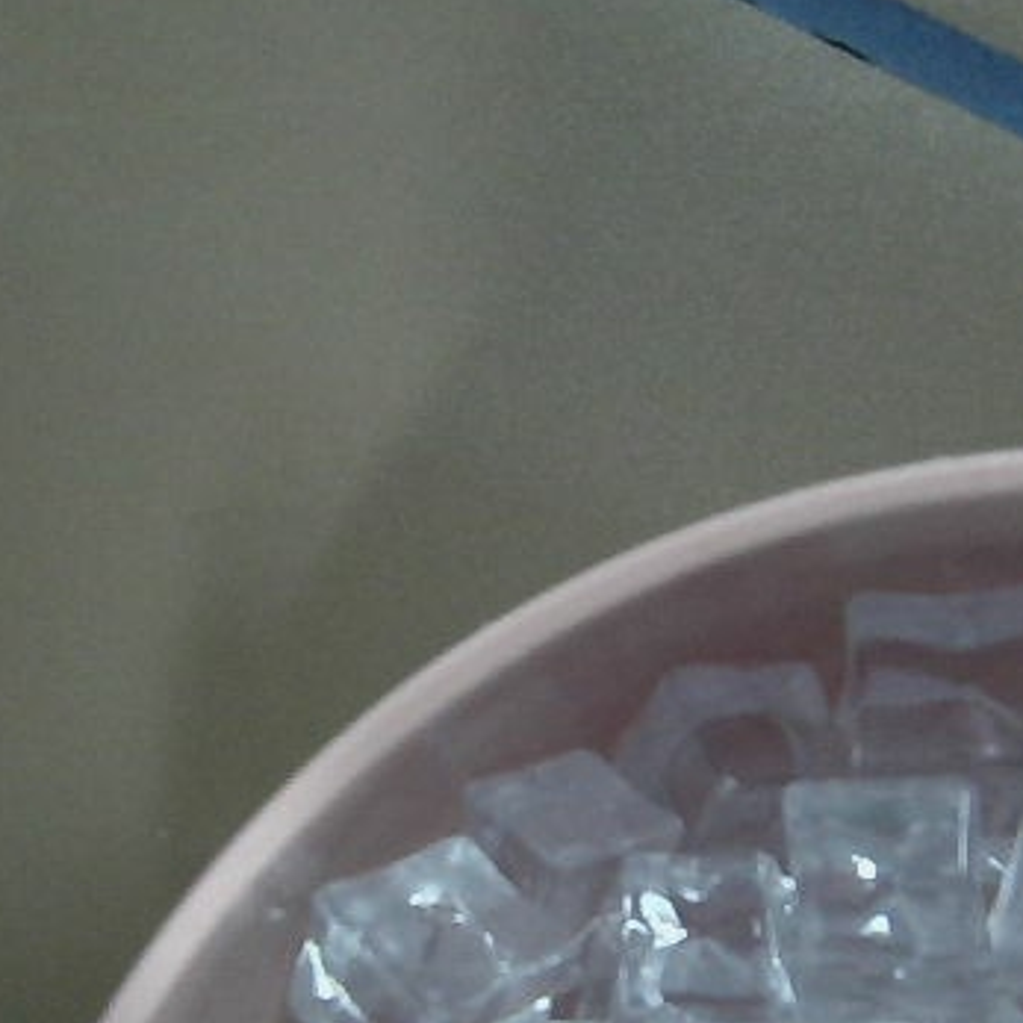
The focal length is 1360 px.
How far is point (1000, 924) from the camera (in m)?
0.15
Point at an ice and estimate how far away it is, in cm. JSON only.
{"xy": [561, 821], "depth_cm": 17.0}
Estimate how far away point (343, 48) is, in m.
0.20
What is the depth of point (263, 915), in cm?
13.9
